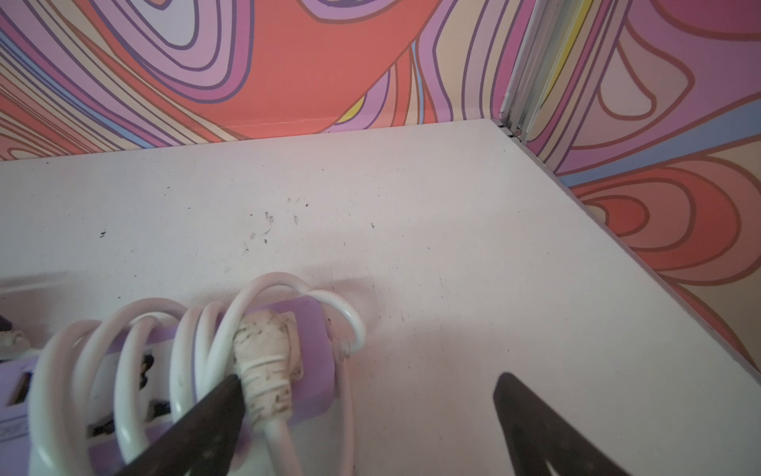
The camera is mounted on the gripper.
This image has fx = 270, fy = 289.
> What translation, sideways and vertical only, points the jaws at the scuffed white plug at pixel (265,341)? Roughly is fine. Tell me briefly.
4 centimetres left and 1 centimetre up, then it's aligned.
